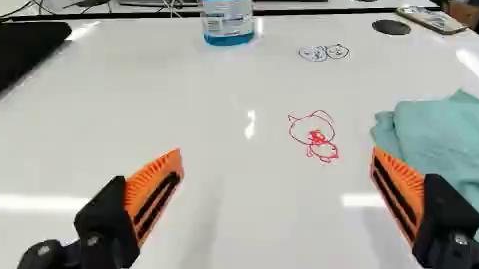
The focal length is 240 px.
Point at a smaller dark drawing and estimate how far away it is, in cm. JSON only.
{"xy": [324, 54], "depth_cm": 48.6}
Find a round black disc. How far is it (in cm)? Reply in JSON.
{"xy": [391, 28], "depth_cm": 58.1}
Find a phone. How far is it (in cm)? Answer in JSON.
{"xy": [430, 18], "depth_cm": 60.4}
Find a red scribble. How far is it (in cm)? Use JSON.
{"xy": [316, 135], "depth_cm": 31.7}
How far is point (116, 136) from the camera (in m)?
0.31
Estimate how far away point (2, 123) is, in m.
0.32
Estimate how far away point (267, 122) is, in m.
0.33
